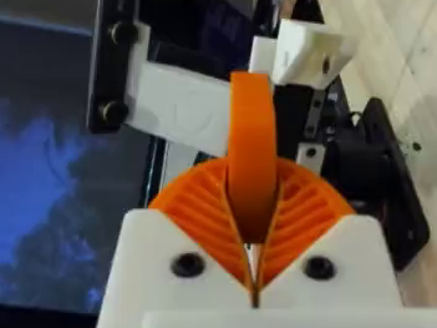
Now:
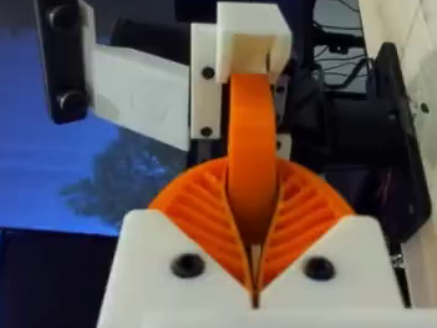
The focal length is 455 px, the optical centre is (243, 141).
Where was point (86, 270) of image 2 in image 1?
out of view
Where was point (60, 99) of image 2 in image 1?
[102, 108]
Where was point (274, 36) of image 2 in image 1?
[343, 37]
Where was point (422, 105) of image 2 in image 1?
[414, 144]
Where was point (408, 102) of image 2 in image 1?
[399, 145]
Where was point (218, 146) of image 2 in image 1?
hidden
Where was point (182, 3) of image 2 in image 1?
hidden
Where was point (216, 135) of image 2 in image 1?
hidden
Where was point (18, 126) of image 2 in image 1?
out of view
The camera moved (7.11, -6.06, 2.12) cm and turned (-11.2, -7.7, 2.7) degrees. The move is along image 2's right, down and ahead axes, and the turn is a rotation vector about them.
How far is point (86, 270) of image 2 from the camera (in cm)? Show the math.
Match in image 1: out of view, so can't triangulate
Depth: about 156.0 cm
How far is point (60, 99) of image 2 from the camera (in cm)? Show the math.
Match in image 1: (102, 108)
Lens distortion: small
Corrected for the turn = (102, 108) rotated by (11.2, 7.7, -2.7) degrees = (160, 24)
Shift in x = 160 - 60 = 100 px
Pixels from centre = 160 - 243 = -83 px
Depth = (focal length * move right - pixels from centre * move ahead) / shift = (455 * 7.11 - (-83) * 2.12) / 100 = (3235.05 - (-175.96)) / 100 = 3411.01 / 100 = 34.1 cm
